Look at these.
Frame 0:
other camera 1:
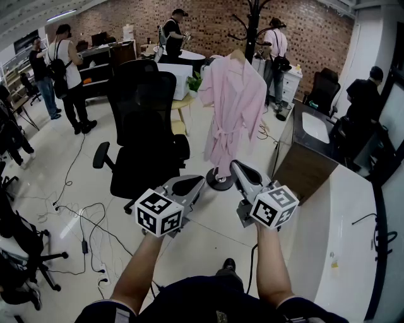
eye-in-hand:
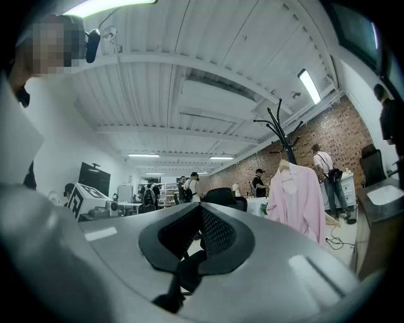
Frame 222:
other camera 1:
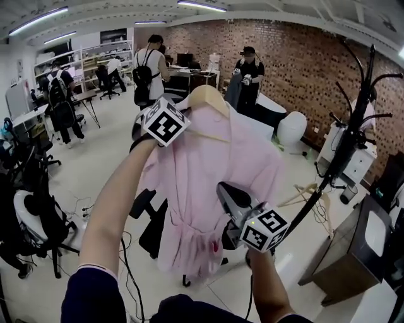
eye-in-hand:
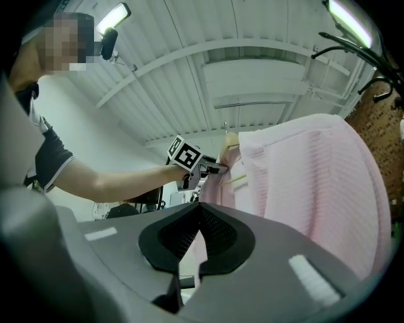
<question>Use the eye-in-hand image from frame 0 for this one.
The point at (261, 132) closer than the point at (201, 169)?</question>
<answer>yes</answer>
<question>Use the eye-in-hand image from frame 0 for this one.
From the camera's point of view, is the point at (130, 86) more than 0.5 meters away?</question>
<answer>yes</answer>
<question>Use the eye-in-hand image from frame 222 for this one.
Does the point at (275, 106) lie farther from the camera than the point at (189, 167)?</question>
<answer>yes</answer>
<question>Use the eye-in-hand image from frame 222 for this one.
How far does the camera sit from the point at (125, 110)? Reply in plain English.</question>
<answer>The range from the camera to the point at (125, 110) is 1.77 meters.</answer>
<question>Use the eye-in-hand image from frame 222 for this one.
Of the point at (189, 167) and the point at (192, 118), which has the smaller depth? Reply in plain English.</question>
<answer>Between the point at (189, 167) and the point at (192, 118), the lens is nearest to the point at (189, 167).</answer>
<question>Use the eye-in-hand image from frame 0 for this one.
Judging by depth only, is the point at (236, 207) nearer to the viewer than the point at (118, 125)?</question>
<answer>yes</answer>
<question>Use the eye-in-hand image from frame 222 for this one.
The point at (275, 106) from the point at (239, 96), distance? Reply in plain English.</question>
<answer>A straight line from the point at (275, 106) to the point at (239, 96) would be 1.07 meters long.</answer>
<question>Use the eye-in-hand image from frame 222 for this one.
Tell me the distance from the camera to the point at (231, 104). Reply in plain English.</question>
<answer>Looking through the camera, the point at (231, 104) is about 1.42 meters away.</answer>
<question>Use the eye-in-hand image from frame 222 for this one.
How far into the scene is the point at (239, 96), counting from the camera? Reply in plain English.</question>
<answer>The distance between the camera and the point at (239, 96) comes out to 1.27 meters.</answer>
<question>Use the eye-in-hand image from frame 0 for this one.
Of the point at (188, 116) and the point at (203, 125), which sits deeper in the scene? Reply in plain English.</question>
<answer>Of the point at (188, 116) and the point at (203, 125), the more distant from the viewpoint is the point at (203, 125).</answer>
